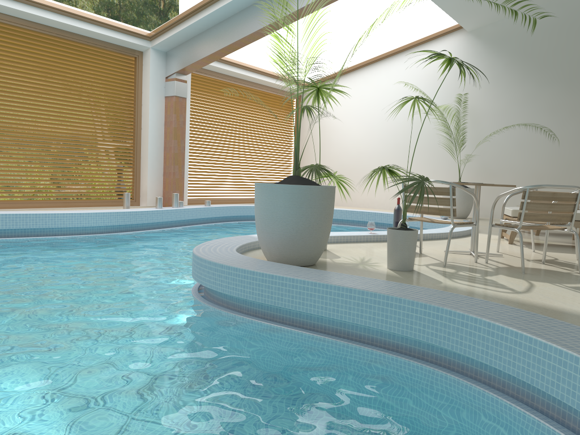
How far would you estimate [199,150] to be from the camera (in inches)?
452

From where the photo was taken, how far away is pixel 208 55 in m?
9.23

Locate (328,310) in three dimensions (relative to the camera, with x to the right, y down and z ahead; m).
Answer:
(0.23, 0.56, 3.00)

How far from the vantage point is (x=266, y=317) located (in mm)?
3391

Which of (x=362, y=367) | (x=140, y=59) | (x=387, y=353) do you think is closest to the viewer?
(x=362, y=367)

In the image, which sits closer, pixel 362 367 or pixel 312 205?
pixel 362 367

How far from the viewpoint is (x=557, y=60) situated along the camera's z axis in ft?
33.7

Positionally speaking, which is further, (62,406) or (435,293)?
(435,293)

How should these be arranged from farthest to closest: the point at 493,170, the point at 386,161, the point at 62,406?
the point at 386,161 → the point at 493,170 → the point at 62,406

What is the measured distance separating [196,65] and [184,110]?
91 cm

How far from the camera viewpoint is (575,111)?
398 inches

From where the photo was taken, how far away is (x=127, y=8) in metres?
19.2

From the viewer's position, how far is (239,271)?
134 inches

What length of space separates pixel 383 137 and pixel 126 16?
12256mm

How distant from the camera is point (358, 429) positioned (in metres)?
1.93

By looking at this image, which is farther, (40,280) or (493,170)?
(493,170)

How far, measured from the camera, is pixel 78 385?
2.22m

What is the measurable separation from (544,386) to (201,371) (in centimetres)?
152

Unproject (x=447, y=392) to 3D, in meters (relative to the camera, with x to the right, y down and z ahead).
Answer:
(0.73, 0.81, 2.32)

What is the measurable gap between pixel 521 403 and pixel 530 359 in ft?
0.79

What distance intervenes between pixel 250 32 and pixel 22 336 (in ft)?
22.9

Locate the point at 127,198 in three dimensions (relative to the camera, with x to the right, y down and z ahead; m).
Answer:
(-2.77, -0.32, 8.54)

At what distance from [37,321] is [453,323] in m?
2.46
